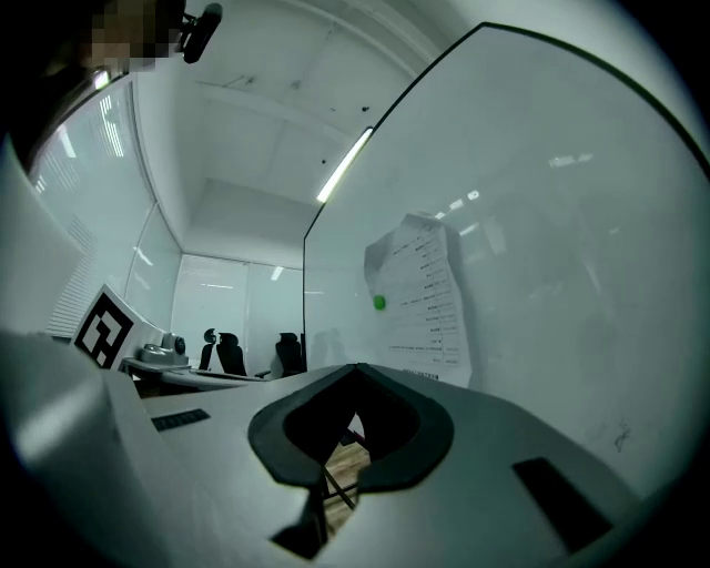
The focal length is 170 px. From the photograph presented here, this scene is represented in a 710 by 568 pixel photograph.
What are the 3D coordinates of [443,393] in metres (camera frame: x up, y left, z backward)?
(-0.051, -0.041, -0.065)

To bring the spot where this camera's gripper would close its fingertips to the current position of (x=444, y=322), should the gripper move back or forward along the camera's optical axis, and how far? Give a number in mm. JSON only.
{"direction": "forward", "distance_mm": 111}

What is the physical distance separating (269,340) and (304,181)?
2774 mm

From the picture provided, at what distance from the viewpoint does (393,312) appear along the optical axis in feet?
1.022

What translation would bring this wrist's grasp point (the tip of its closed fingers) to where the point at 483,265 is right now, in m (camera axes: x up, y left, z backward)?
(0.075, -0.166, -0.074)

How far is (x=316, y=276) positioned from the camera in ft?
2.421

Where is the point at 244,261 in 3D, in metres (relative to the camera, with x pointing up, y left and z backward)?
(0.376, 1.882, -2.518)

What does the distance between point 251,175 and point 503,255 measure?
342.6 cm

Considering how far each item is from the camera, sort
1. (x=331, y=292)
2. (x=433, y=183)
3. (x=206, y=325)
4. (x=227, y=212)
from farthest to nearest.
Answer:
(x=227, y=212), (x=206, y=325), (x=331, y=292), (x=433, y=183)

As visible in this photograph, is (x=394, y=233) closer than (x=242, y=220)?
Yes

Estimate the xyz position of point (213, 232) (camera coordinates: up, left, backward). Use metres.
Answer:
(0.867, 2.415, -2.274)

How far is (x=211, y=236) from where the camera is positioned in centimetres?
225.3

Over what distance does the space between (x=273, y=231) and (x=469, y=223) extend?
3.235 meters

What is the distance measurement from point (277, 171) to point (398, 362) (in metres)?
3.187

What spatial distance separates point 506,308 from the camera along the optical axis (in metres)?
0.152

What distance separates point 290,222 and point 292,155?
4.012 feet

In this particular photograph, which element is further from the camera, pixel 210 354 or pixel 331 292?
pixel 210 354

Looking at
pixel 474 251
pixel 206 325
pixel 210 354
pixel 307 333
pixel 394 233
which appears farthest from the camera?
pixel 206 325

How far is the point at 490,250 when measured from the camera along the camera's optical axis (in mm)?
172

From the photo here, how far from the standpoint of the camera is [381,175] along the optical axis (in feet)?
1.249

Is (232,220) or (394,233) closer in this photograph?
(394,233)

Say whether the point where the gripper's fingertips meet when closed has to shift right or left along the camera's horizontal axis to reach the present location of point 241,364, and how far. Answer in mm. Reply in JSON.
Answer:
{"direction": "left", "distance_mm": 1388}

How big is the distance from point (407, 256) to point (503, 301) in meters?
0.168

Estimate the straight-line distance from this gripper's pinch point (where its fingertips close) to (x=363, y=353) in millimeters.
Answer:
308

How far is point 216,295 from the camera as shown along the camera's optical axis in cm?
221.4

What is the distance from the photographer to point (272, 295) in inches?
105.26

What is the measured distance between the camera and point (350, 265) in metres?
0.481
